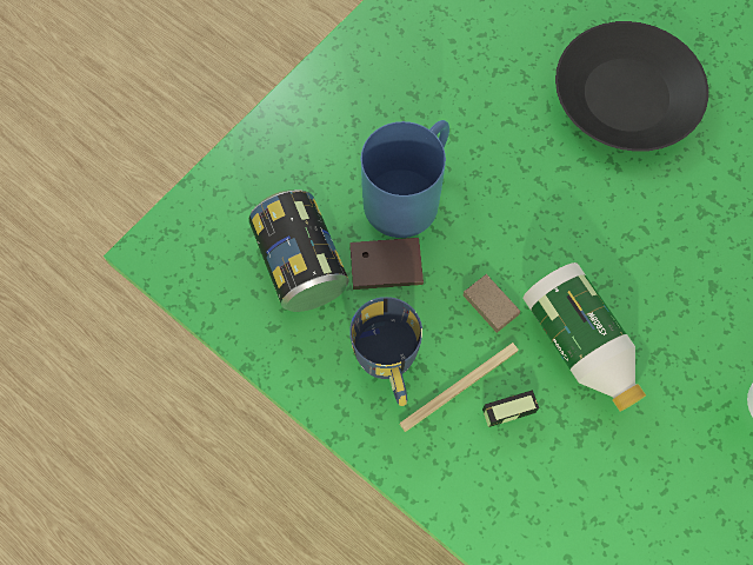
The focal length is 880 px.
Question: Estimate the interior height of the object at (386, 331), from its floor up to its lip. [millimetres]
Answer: 60

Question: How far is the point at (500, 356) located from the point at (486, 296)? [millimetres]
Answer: 65

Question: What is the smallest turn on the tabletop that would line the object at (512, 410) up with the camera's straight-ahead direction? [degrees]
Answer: 74

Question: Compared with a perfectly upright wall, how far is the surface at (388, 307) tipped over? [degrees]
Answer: 3

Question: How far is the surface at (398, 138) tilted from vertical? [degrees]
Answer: 0

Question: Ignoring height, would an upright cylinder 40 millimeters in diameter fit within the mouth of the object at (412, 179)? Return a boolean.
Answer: true

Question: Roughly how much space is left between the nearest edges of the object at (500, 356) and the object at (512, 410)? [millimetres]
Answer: 27

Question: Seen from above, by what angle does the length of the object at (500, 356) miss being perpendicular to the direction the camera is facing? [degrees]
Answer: 35

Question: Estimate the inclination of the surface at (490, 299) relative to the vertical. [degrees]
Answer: 90

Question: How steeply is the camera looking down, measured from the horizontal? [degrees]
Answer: 69

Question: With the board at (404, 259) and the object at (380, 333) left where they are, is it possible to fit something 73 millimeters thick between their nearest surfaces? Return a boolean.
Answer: false

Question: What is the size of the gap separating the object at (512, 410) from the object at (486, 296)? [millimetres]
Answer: 73

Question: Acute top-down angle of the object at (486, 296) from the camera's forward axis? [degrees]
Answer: 39

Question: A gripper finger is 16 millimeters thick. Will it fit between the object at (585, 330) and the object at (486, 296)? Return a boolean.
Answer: false

